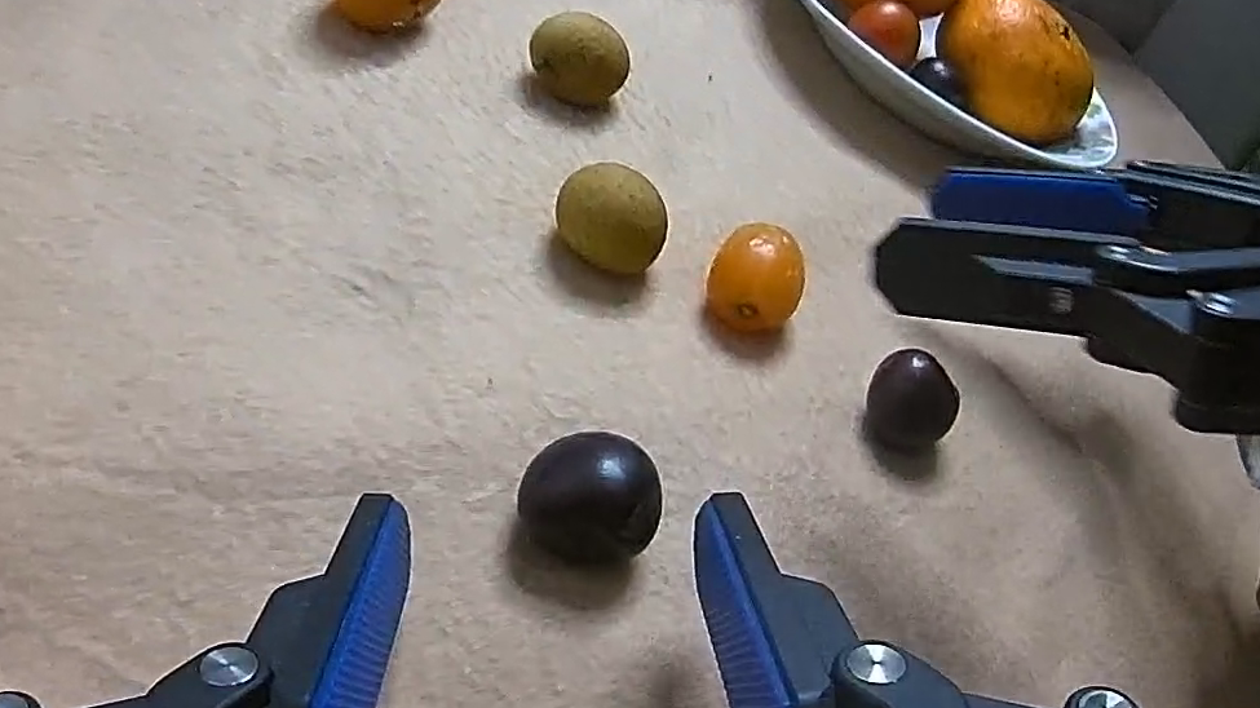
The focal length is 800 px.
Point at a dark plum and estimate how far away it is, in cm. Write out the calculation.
Pixel: (589, 495)
Edges: (517, 498), (662, 498)
Span in the image = 662 - 517 = 145 px
True span ≈ 2.5 cm
Depth = focal length · true span / span in the image = 800 · 2.5 / 145 = 13.8 cm
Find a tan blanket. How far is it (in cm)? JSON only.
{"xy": [53, 357], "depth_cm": 13.6}
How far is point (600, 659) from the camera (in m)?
0.128
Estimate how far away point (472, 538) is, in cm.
13.8
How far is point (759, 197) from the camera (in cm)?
22.4
